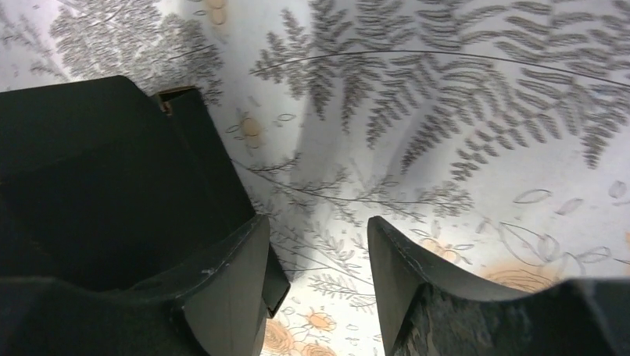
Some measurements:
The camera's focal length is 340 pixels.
1. Find the distance between point (x=140, y=73) and point (x=467, y=8). (in metres)
0.164
2. Is point (x=491, y=19) more remote from the camera than point (x=317, y=72)? True or false?
false
3. What's the distance to point (x=229, y=213) from the camera position (metres)?
0.180
4. Tell me the distance between point (x=317, y=72) and point (x=262, y=154). (in metres)
0.054
5. What depth does the camera see point (x=140, y=73) at (metres)?
0.185
6. From the camera's point of view, is point (x=262, y=154) or point (x=487, y=91) farther away?
point (x=262, y=154)
7. Give me the range from the camera to point (x=467, y=8). (in metres)
0.112
